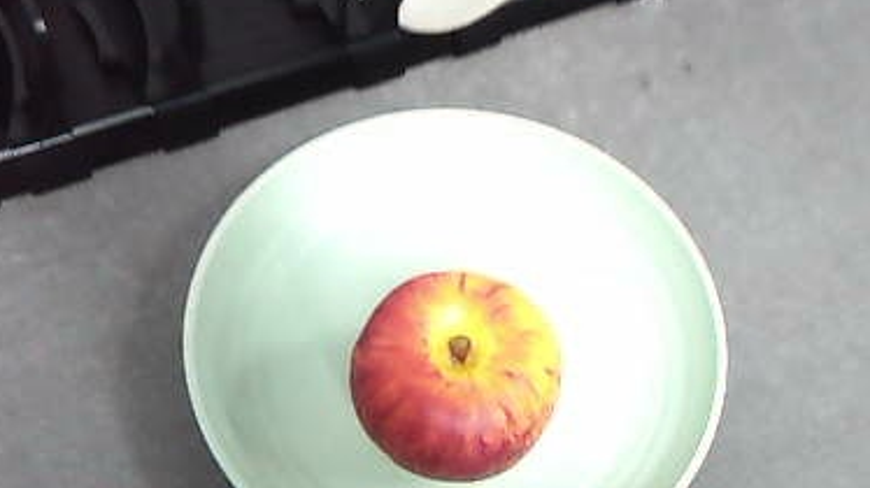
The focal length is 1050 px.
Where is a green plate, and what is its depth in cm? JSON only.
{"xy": [394, 196], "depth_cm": 43.0}
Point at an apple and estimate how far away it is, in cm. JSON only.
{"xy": [457, 363], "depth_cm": 33.9}
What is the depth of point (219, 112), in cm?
43.3
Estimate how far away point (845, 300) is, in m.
0.457
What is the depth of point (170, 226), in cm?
42.1
